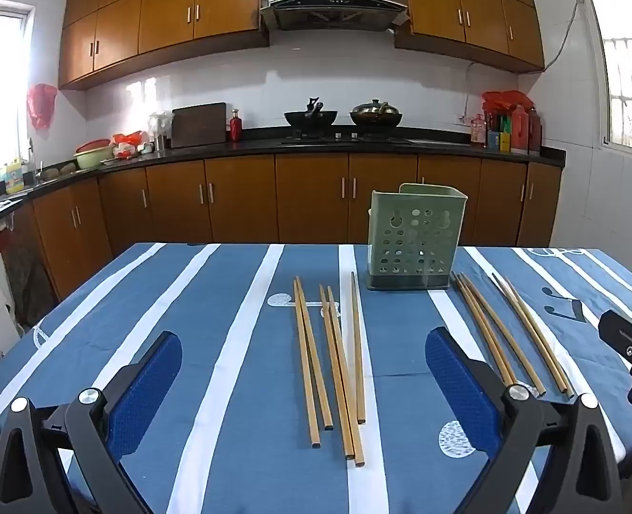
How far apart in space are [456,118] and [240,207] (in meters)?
1.688

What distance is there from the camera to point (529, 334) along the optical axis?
30.0 cm

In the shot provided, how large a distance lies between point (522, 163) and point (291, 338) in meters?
1.851

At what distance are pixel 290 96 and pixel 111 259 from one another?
1.635 meters

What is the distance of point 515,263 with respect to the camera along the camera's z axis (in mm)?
488

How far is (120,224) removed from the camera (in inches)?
60.55

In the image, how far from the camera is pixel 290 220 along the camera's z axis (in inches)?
61.72

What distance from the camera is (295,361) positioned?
0.291m

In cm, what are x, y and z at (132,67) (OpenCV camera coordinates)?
(-131.5, -136.1, 148.9)

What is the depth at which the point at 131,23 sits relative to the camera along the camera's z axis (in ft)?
3.813

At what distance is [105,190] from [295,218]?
3.951 ft

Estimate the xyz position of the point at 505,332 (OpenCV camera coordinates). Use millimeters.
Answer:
(238, 96, 306)

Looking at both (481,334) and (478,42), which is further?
(478,42)

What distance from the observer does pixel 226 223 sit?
156.5 cm

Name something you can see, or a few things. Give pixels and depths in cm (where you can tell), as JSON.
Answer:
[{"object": "white wall tiles", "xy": [210, 91], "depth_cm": 174.4}, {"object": "cabinets", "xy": [162, 10]}]

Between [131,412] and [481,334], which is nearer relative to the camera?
[131,412]

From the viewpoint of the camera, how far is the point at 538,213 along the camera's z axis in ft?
5.141

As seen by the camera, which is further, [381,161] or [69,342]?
[381,161]
